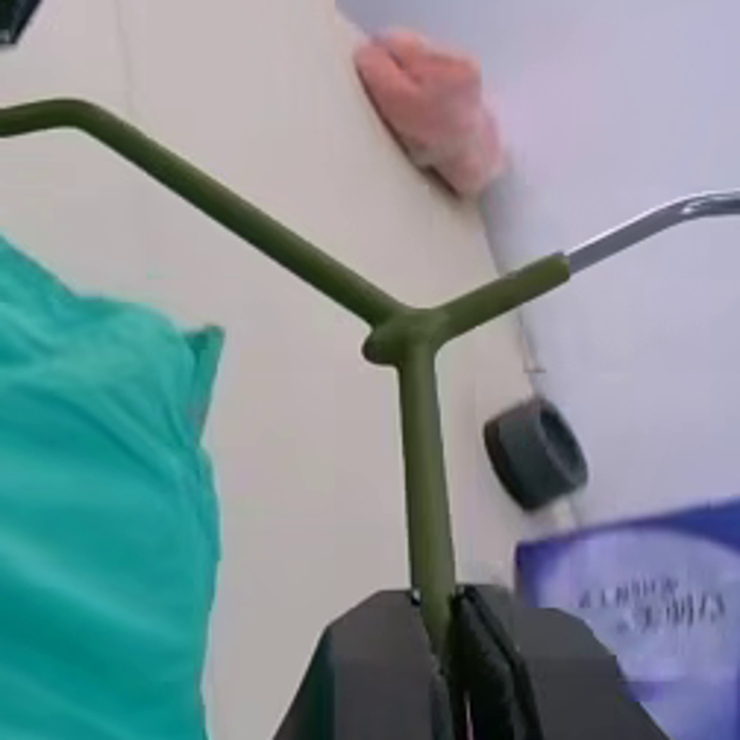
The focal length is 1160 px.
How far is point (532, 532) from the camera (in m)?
0.678
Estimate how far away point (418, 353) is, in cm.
14.1
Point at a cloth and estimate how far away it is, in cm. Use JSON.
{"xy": [424, 86], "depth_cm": 76.7}
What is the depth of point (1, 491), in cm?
31.6
